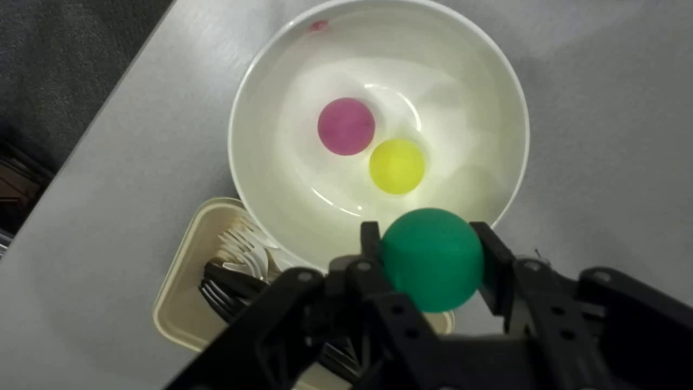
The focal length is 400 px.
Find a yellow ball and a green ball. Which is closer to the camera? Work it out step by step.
Yellow ball: at (396, 164), depth ≈ 27.6 cm
Green ball: at (431, 244), depth ≈ 14.2 cm
Depths: 14.2 < 27.6
Closer to the camera: green ball
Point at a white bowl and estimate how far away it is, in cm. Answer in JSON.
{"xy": [398, 54], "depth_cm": 26.4}
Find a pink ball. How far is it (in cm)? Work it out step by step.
Location: (345, 121)
Edges: (346, 98), (346, 155)
Size in the image = 155 − 98 = 57 px
Actual size ≈ 3.8 cm
Depth = focal length × actual size ÷ size in the image = 400 × 3.8 ÷ 57 = 26.7 cm
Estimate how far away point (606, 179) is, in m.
0.31
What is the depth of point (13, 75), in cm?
109.4
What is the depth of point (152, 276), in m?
0.37
